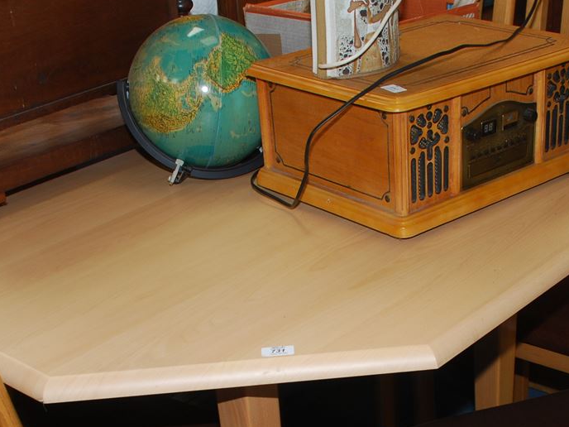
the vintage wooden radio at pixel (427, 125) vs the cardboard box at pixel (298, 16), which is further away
The cardboard box is further.
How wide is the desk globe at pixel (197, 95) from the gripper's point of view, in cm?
Something like 24.6 centimetres.
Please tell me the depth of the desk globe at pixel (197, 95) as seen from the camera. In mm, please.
About 1938 millimetres.
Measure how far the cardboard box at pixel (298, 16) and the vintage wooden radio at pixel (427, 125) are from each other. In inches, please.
About 22.2 inches.
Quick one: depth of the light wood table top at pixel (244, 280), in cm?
175.1 centimetres, roughly.
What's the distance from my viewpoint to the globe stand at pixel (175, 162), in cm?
205.9 centimetres or so.
